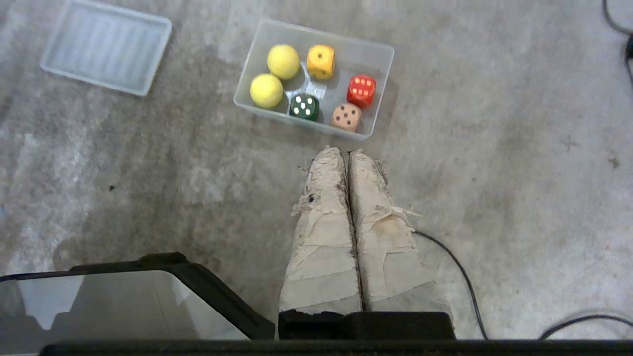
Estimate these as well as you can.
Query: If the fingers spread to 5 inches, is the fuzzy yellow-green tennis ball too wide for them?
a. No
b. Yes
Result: a.
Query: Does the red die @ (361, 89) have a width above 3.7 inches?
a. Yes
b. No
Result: b.
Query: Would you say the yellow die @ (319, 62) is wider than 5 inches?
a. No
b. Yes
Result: a.
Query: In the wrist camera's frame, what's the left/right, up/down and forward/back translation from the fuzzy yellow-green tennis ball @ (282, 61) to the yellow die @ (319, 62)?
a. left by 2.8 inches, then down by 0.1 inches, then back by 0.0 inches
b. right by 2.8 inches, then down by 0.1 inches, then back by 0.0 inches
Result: b.
